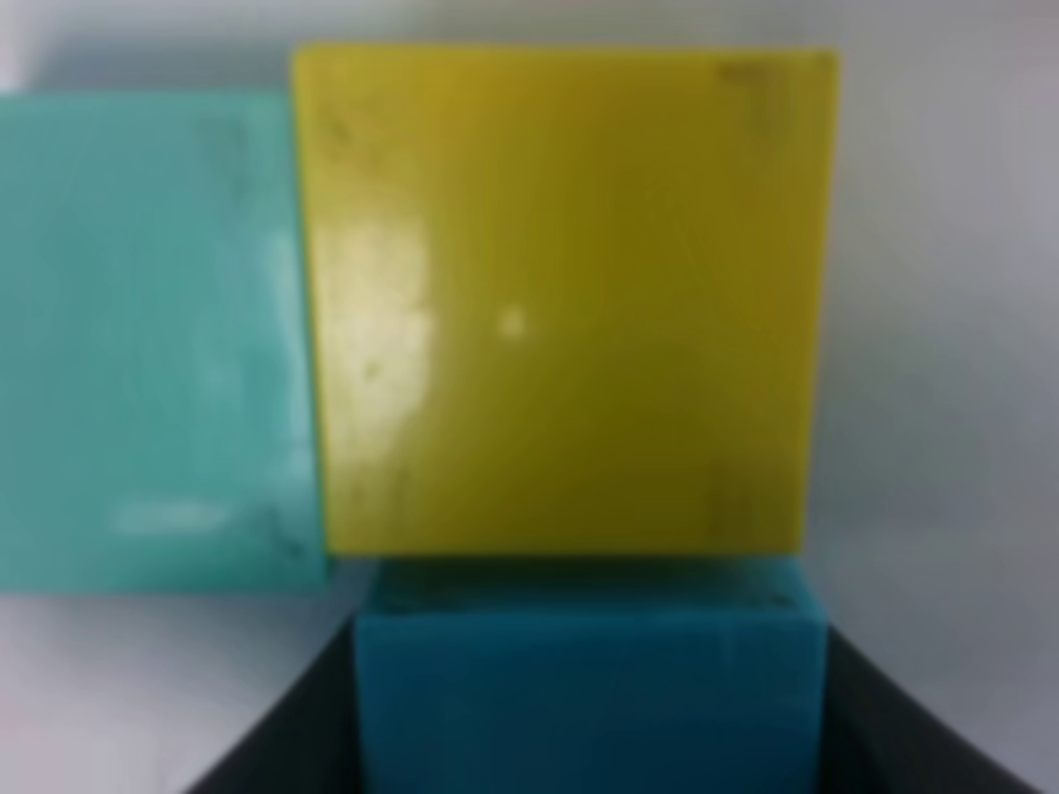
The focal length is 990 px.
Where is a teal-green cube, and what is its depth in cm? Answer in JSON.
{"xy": [158, 331], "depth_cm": 8.3}
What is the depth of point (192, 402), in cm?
8.4
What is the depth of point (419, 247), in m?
0.08
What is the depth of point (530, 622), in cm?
8.7
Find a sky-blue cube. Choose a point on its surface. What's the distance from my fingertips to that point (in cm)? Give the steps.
Where the fingertips would meet: at (564, 659), depth ~ 12.0 cm
Sky-blue cube: at (589, 679), depth ~ 8.9 cm
Ahead = object depth - fingertip depth = 8.9 - 12.0 = -3.1 cm
Right of the fingertips ~ 0.1 cm
Down from the fingertips ~ -0.6 cm
Total distance = sqrt(ahead**2 + right**2 + down**2) = sqrt((-3.1)**2 + 0.1**2 + (-0.6)**2) = 3.2 cm
